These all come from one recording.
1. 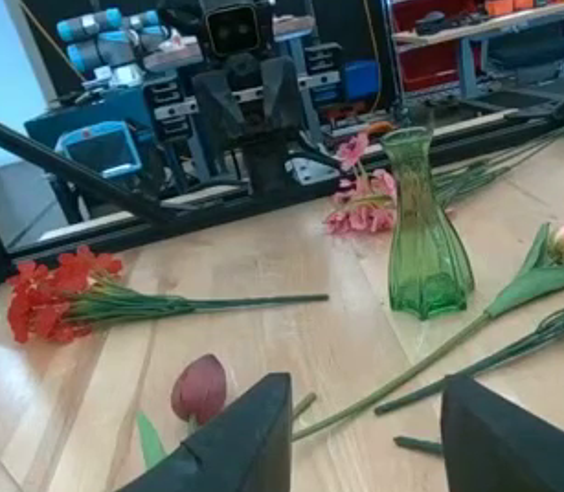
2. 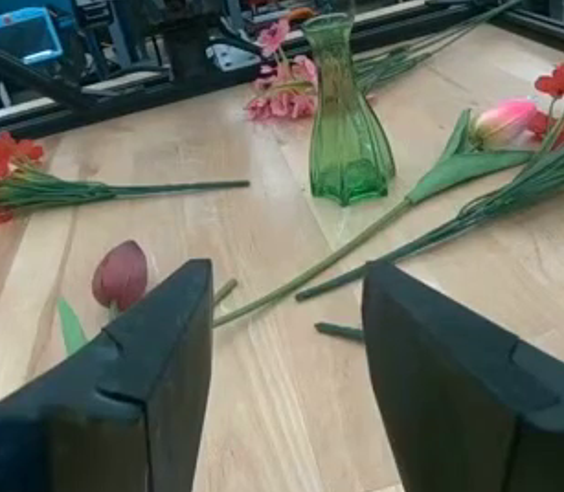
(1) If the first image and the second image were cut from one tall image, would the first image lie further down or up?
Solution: up
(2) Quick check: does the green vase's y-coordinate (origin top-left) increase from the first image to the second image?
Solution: no
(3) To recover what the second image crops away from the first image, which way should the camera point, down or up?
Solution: up
